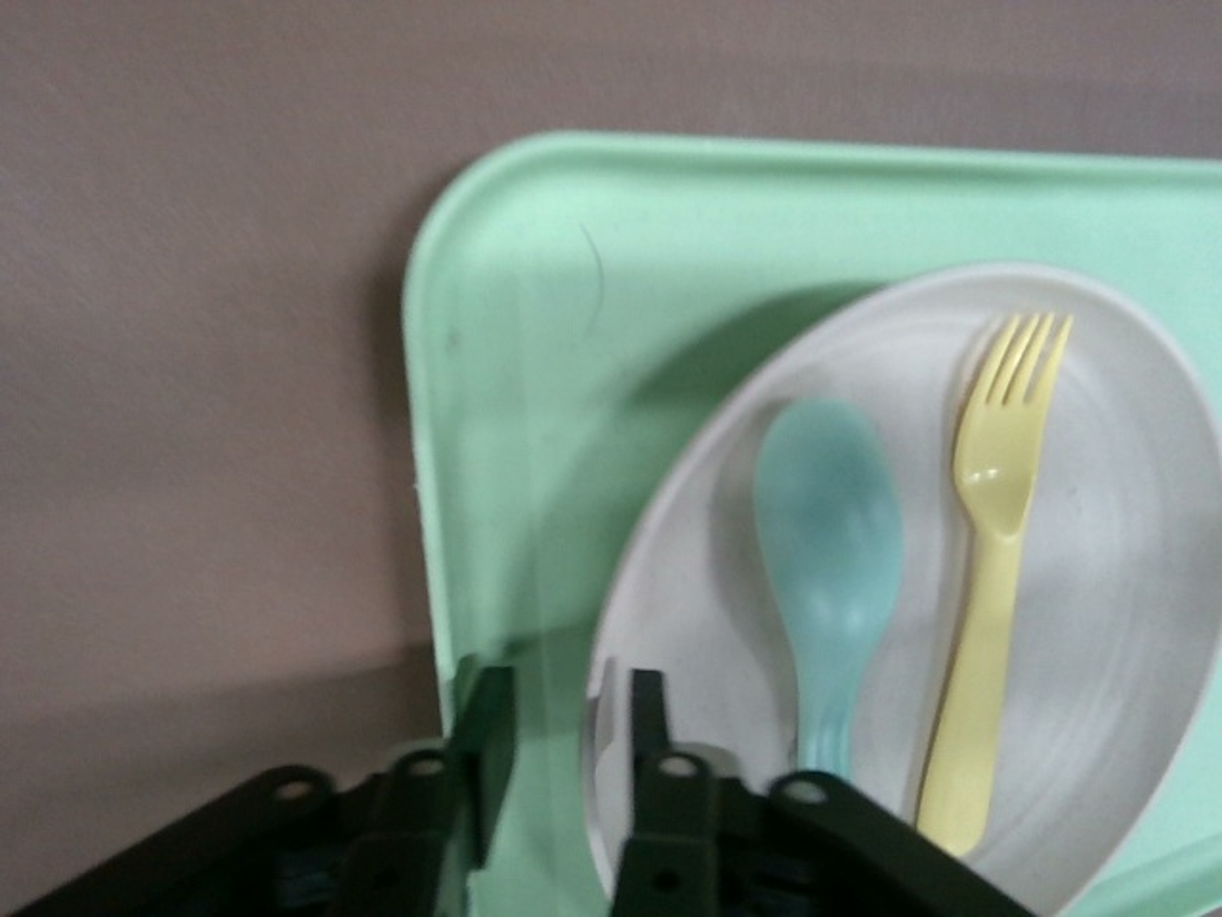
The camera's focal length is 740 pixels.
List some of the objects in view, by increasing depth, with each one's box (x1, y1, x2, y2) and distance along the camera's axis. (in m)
1. mint green tray: [405, 134, 1222, 917]; 0.146 m
2. teal plastic spoon: [754, 399, 903, 779]; 0.164 m
3. yellow plastic fork: [916, 313, 1073, 856]; 0.175 m
4. white plate: [582, 264, 1222, 913]; 0.210 m

